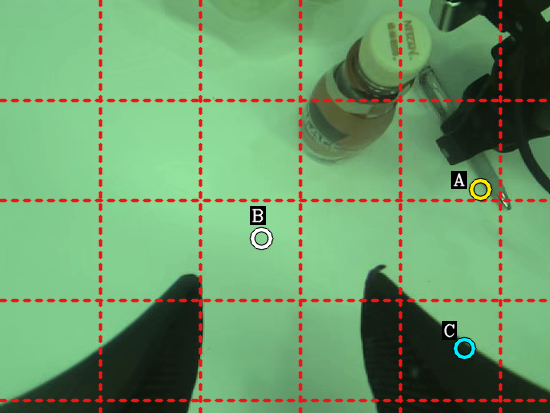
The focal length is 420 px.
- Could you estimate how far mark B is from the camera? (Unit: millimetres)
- Estimated at 350 mm.
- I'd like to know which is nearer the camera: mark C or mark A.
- Looks like mark C.
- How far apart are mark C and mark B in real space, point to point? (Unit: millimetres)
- Roughly 272 mm in a straight line.
